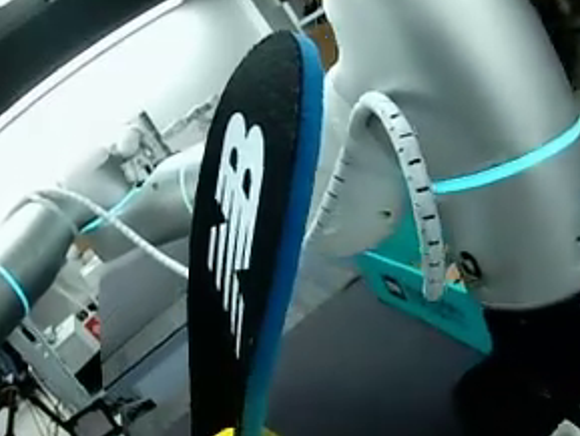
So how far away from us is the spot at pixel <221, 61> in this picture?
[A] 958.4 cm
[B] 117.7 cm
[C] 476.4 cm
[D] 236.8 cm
C
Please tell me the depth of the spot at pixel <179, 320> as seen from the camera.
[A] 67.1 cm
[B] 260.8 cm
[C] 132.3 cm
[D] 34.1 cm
C
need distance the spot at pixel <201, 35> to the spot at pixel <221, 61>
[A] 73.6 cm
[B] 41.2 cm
B
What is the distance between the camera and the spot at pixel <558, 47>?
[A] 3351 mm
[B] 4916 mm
A
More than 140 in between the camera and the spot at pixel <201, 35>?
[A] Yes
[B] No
A
